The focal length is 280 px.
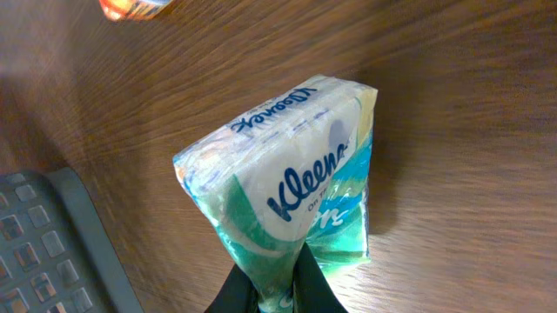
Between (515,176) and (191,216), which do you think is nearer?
(515,176)

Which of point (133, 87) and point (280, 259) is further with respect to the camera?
point (133, 87)

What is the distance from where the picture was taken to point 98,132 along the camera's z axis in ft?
0.856

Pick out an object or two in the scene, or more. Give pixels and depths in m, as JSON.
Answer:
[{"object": "tissue pack", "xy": [287, 188], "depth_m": 0.063}]

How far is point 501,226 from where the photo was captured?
86mm

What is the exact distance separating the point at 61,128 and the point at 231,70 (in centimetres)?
30.4

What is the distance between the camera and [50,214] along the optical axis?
1.017ft

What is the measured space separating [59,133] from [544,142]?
430mm

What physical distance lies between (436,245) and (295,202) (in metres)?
0.068

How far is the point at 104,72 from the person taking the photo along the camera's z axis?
0.215m

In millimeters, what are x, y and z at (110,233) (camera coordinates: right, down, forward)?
(-210, 95, 349)

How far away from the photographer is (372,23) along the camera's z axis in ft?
0.293

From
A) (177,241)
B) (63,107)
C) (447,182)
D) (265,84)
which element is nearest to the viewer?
(447,182)

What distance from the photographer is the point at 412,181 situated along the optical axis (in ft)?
0.322

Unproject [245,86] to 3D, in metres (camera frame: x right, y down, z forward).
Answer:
(-0.015, -0.033, 0.131)

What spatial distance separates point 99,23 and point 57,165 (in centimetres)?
29.5

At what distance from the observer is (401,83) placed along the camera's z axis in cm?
9.0

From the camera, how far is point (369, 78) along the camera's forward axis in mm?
95
